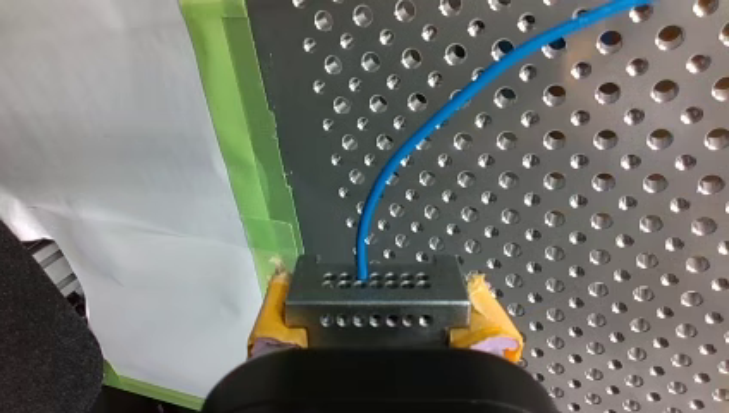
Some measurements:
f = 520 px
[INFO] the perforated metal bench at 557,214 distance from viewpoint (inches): 9.7
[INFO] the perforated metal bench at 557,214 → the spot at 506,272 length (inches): 1.8
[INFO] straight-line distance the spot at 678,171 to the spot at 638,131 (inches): 0.9
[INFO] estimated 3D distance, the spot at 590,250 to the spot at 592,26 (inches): 4.1
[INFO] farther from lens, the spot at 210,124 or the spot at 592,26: spot at 210,124
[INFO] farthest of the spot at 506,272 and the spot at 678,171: spot at 506,272
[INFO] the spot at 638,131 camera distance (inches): 8.3
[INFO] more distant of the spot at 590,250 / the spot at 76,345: spot at 76,345
